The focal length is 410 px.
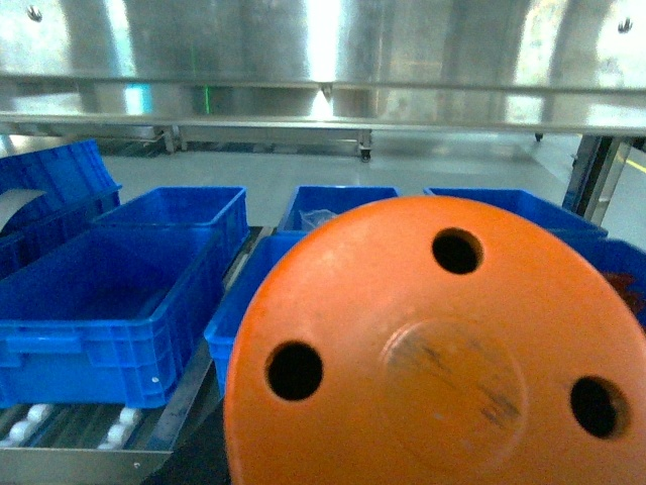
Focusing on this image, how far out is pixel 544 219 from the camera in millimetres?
1173

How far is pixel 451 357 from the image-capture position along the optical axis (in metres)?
0.072

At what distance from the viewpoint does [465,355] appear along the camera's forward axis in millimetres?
72

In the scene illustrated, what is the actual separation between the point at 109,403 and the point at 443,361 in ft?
2.520

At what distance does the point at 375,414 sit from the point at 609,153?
1.303 metres

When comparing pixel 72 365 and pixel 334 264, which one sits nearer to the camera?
pixel 334 264

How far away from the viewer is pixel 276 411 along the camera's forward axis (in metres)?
0.072

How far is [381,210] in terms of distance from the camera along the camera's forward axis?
8.6cm

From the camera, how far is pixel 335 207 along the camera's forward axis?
1389mm

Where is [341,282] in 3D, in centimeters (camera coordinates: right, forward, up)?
(0.2, 7.9, -0.6)

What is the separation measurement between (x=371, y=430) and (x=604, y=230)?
110.6 centimetres

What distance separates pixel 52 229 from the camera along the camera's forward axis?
1.081 meters

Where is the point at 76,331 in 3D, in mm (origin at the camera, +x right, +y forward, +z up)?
(-377, 596, -119)

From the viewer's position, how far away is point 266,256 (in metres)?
0.921

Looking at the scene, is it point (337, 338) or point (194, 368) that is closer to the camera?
point (337, 338)

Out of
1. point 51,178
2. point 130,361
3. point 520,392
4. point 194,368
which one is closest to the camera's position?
point 520,392

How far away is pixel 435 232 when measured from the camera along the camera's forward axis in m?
0.082

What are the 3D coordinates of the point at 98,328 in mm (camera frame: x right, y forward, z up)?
(-344, 596, -114)

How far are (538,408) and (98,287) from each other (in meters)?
1.123

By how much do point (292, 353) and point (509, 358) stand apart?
40 millimetres

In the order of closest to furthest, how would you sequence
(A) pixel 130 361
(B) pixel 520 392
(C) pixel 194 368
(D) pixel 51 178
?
(B) pixel 520 392
(A) pixel 130 361
(C) pixel 194 368
(D) pixel 51 178

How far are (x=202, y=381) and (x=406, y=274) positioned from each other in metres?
0.696

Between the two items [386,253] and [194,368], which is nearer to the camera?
[386,253]
